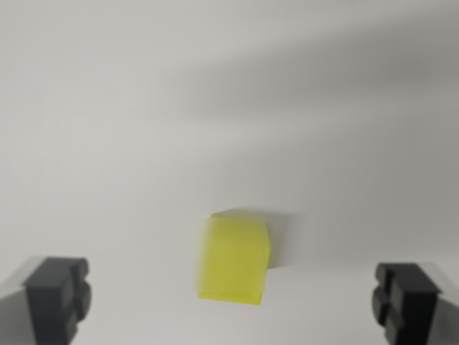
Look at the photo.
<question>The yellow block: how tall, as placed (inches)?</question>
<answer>approximately 2.3 inches</answer>
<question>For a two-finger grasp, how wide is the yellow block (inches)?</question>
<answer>approximately 2.2 inches</answer>
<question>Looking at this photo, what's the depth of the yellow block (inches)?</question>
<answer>approximately 11.7 inches</answer>
